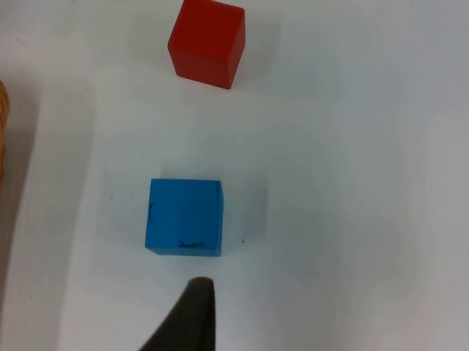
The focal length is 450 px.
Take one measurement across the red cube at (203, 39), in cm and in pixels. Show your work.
Actual span ≈ 6.3 cm
Opposite edges: (171, 31), (243, 51)
Apparent span = √((243 − 171)² + (51 − 31)²) = 75 px
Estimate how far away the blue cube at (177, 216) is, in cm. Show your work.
Actual span ≈ 5.1 cm
Opposite edges: (147, 216), (222, 218)
Apparent span = √((222 − 147)² + (218 − 216)²) = 75 px
Depth = focal length × actual span / apparent span = 450 × 5.1 / 75 = 30.6 cm
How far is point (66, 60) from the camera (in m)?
0.40
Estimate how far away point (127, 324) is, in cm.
33.4
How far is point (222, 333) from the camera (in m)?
0.33
